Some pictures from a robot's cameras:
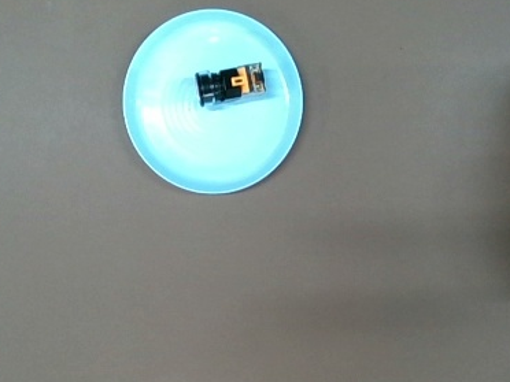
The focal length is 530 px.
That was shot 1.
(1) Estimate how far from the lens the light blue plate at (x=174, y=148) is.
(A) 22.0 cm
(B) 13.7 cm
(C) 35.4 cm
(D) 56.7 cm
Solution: (D) 56.7 cm
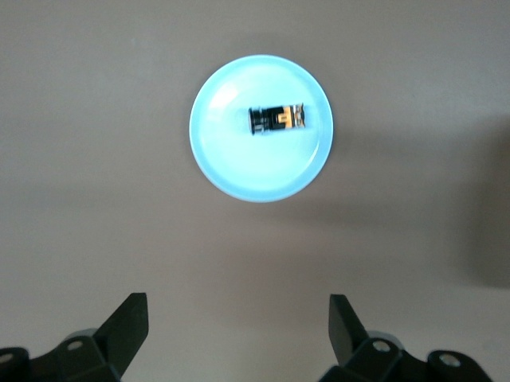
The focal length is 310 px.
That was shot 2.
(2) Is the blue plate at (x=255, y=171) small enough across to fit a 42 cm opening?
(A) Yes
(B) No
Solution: (A) Yes
